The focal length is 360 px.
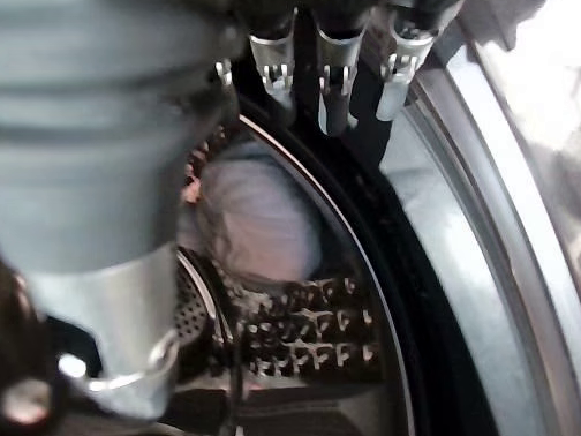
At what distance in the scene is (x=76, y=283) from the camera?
6.7 centimetres

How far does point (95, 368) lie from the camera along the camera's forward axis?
0.079 metres

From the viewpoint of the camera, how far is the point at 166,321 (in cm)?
8.1

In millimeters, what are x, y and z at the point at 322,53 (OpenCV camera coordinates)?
(12, -61, 135)

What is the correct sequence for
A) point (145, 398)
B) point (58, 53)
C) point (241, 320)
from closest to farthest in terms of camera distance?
point (58, 53) < point (145, 398) < point (241, 320)

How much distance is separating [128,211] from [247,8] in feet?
0.159

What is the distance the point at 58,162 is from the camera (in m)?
0.054

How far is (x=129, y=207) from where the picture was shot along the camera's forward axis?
6.3 centimetres

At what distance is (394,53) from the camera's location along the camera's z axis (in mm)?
119

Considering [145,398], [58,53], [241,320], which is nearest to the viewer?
[58,53]

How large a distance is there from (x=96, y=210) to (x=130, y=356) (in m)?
0.036

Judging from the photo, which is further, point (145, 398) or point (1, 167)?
point (145, 398)

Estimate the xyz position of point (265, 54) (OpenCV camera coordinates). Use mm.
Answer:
(-9, -61, 135)

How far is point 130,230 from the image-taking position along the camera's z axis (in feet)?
0.215

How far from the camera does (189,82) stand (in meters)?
0.059

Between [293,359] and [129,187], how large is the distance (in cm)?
50.7

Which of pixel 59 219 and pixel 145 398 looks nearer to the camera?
pixel 59 219

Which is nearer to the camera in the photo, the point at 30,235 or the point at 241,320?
the point at 30,235

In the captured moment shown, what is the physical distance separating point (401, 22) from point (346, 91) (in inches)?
1.91

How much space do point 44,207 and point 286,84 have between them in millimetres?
114

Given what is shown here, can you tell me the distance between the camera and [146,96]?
54 millimetres

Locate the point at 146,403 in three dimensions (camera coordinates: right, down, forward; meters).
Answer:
(-0.033, 0.043, 0.086)
